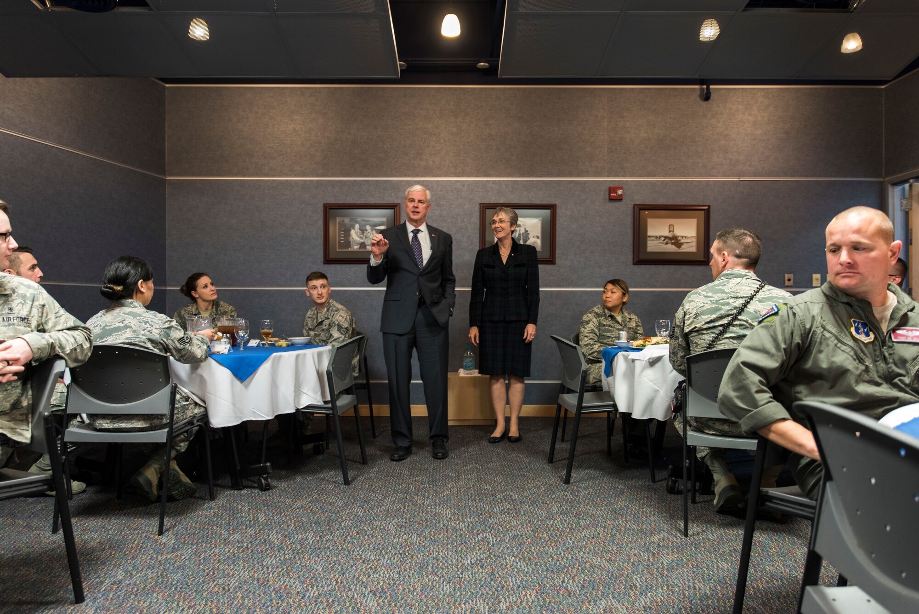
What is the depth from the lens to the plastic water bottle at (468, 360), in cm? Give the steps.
Edges: (469, 342), (469, 374)
Real size across the view ~ 29.9 cm
Size in the image = 374 - 342 = 32 px
Focal length ~ 560 px
Depth = focal length * real size / size in the image = 560 * 29.9 / 32 = 523.2 cm
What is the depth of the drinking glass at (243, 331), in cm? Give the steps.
Edges: (242, 318), (242, 349)
Real size across the view ~ 18.7 cm
Size in the image = 349 - 318 = 31 px
Depth = focal length * real size / size in the image = 560 * 18.7 / 31 = 337.8 cm
